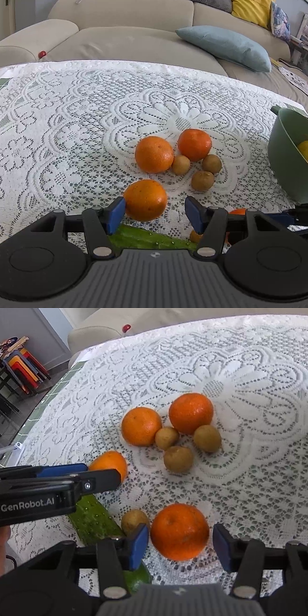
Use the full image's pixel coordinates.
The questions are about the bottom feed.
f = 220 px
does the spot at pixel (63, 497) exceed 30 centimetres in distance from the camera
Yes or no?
No.
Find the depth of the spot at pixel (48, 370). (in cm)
241.4
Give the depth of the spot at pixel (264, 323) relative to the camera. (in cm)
32.6
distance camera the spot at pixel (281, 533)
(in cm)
14.1
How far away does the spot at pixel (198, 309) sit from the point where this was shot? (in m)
0.504
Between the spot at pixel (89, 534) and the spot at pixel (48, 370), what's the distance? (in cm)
286.5
